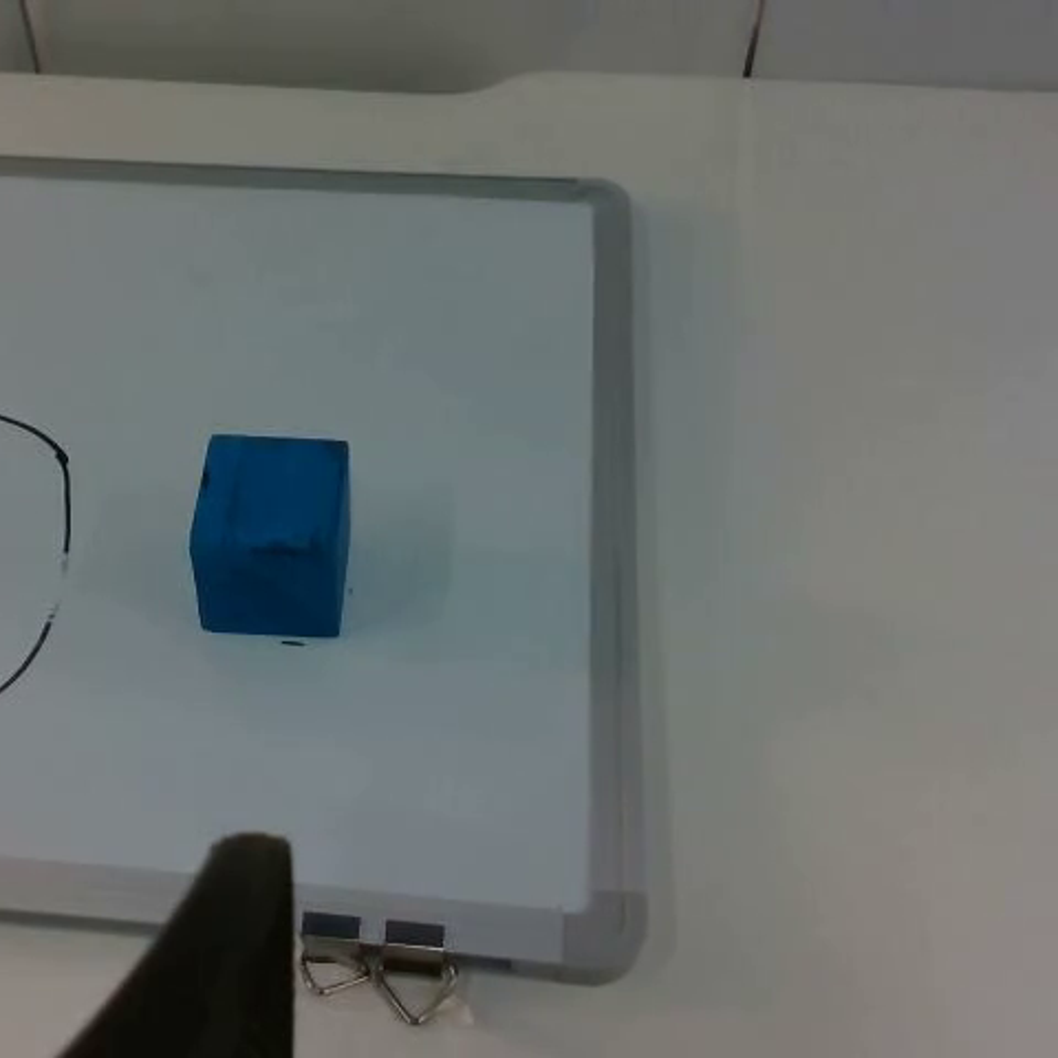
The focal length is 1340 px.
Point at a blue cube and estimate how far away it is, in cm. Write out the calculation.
Position in the image: (272, 523)
Endpoints: (265, 633), (274, 437)
Size in pixels = sqrt((274 - 265)^2 + (633 - 437)^2) = 196 px
Real size: about 6.9 cm
Distance from the camera = focal length * real size / size in pixels = 1340 * 6.9 / 196 = 47.2 cm
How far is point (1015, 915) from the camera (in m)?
0.41
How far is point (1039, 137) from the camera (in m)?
0.67
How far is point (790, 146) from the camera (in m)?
0.67
